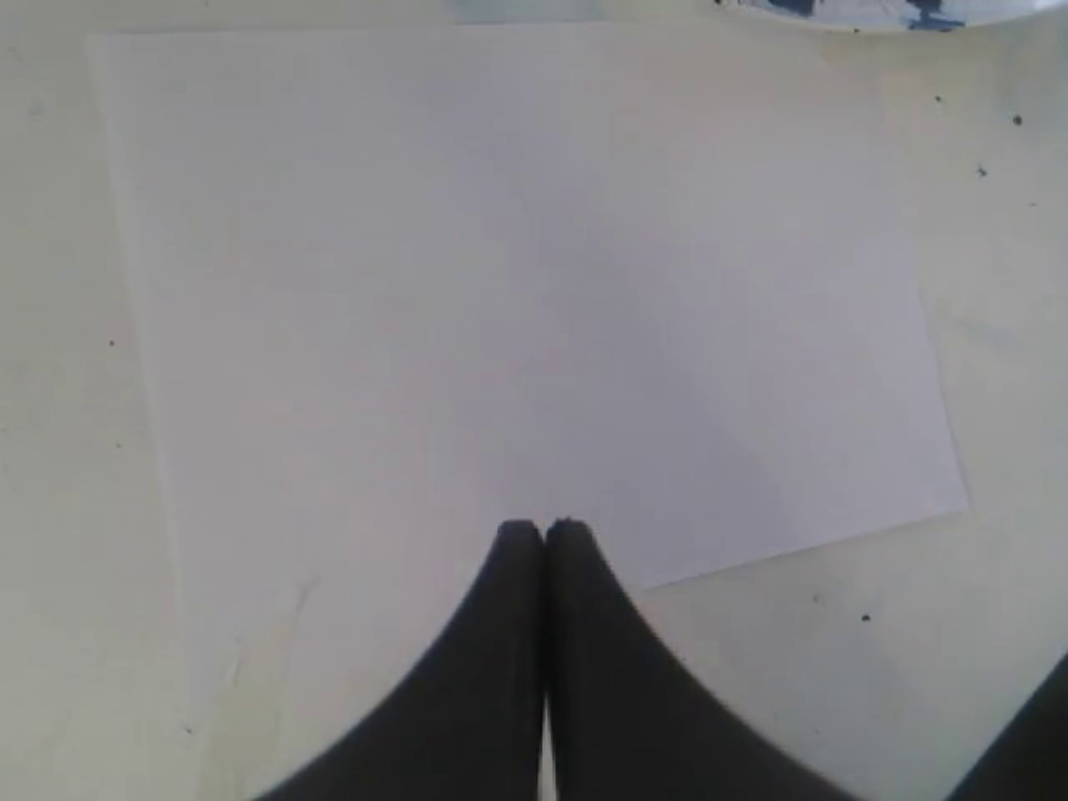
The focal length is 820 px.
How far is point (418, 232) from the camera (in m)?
0.29
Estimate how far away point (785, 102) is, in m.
0.34
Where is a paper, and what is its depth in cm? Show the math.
Position in the image: (464, 279)
Opposite edges: (147, 371), (910, 249)
Size in the image = sqrt((910 - 147)**2 + (371 - 249)**2) = 773 px
Real size ~ 29.4 cm
Depth = focal length * real size / size in the image = 820 * 29.4 / 773 = 31.2 cm
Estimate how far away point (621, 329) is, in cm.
30.6
